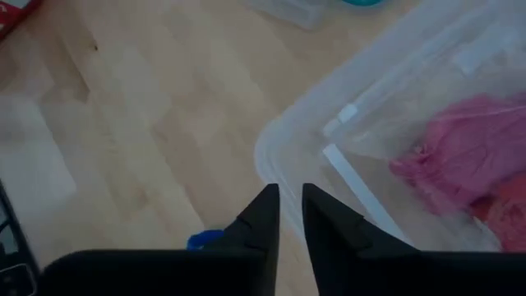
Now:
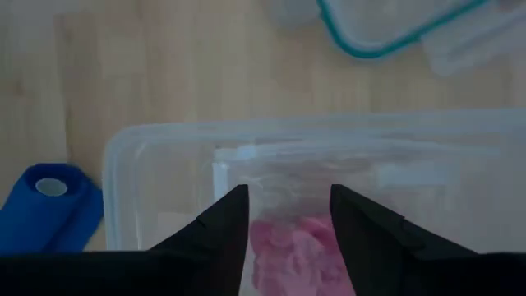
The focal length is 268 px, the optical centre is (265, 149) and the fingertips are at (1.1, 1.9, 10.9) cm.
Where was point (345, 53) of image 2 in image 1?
[366, 6]
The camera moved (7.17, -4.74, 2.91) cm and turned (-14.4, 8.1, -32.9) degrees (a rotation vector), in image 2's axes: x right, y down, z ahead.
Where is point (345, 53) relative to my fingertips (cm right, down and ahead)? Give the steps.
Match in image 1: (366, 6)
Lens distortion: small
Without the rotation = (366, 6) rotated by (14.4, -8.1, 32.9) degrees = (422, 2)
Shift in x = 422 - 345 = 77 px
Pixels from centre = 422 - 265 = 157 px
Depth = (focal length × move right - pixels from centre × move ahead) / shift = (268 × 7.17 - 157 × 2.91) / 77 = (1921.56 - 456.87) / 77 = 1464.69 / 77 = 19.0 cm
Right of the camera = (x - centre x) × depth / focal length = (345 - 265) × 19.0 / 268 = 5.7 cm
Down from the camera = (y - centre y) × depth / focal length = (53 - 149) × 19.0 / 268 = -6.8 cm
From the fingertips = (right, down, depth) - fingertips = (5.7, -6.8, 19.0) - (1.1, 1.9, 10.9) = (4.6, -8.7, 8.1) cm
If I closed now, would that point be between the fingertips? no
